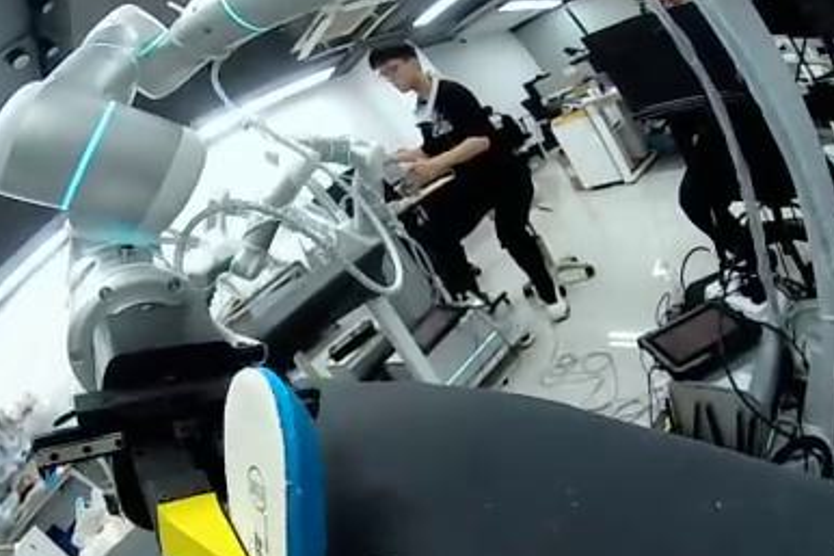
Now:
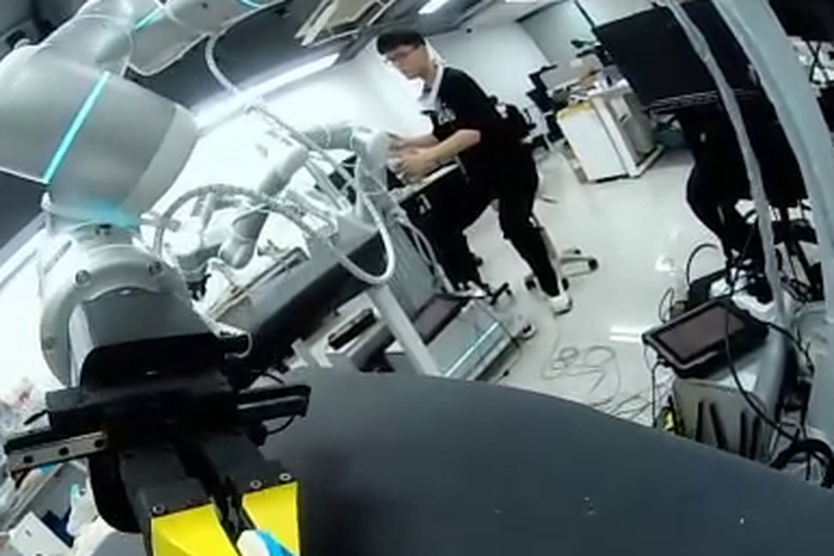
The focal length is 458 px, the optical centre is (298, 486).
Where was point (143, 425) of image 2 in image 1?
[162, 429]
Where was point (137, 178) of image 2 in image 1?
[150, 200]
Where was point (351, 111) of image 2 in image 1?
[347, 125]
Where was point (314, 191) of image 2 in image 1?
[312, 205]
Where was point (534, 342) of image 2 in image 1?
[533, 350]
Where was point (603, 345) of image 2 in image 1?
[601, 351]
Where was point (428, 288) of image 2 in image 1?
[427, 299]
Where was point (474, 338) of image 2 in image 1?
[473, 347]
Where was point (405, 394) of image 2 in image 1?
[411, 399]
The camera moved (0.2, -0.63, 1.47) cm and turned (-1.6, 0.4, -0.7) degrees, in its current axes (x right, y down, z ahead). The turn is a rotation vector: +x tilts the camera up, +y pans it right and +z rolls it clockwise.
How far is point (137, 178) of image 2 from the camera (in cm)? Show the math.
Same point in image 1: (150, 200)
Lens distortion: too large to triangulate
Depth ≈ 24.3 cm
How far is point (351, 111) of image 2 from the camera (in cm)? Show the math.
Same point in image 1: (347, 125)
Lens distortion: too large to triangulate
Depth ≈ 364.3 cm
